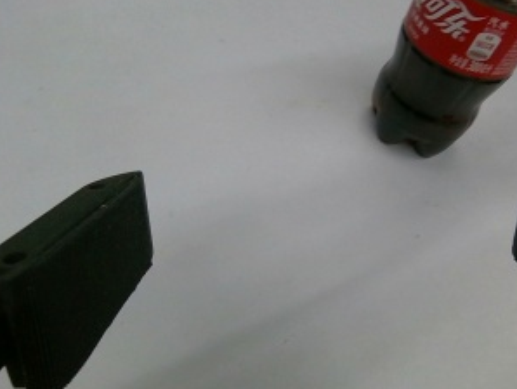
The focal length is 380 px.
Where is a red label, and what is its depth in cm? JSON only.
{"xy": [471, 37], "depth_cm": 16.7}
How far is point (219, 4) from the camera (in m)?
0.28
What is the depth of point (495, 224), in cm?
21.5
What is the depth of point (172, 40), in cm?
25.0
